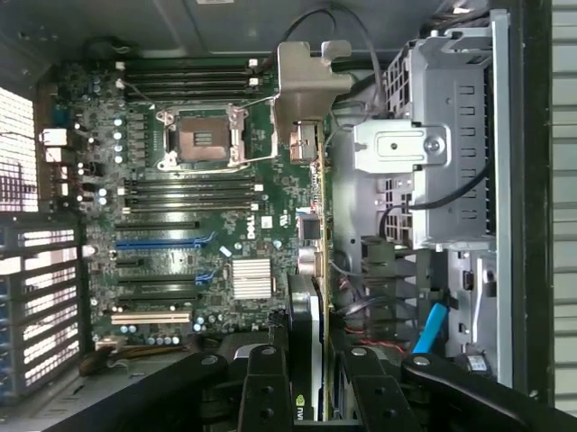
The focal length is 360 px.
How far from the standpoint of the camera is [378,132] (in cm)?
32.0

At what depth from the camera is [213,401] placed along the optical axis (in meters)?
0.09

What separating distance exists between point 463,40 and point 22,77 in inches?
15.17

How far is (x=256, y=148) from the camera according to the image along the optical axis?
1.304 feet

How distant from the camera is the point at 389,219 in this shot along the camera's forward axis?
39.8 centimetres

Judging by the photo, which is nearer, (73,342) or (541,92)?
(541,92)

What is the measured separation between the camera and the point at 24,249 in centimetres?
30.9

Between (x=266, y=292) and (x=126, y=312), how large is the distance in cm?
15.7

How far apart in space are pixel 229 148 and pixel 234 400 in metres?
0.33

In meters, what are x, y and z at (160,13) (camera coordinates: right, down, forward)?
(-0.113, -0.183, 0.310)

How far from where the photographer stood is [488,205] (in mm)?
329

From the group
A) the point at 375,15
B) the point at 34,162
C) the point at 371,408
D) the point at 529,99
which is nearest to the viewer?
the point at 371,408

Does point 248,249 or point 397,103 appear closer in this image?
point 397,103

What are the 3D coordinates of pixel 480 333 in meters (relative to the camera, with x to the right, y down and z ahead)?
(0.168, 0.098, 0.305)

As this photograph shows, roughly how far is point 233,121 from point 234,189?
0.247 feet

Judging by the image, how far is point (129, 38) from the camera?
1.164 feet

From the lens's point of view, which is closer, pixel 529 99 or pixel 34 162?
pixel 529 99

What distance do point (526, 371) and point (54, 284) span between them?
1.374ft

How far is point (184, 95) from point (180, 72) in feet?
0.09

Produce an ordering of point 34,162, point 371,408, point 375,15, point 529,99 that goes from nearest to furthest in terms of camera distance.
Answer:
point 371,408 → point 529,99 → point 375,15 → point 34,162

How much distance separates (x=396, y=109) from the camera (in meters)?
0.36

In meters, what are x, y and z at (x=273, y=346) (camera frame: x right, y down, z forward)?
(-0.004, 0.040, 0.111)

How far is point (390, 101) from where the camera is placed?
0.38 metres
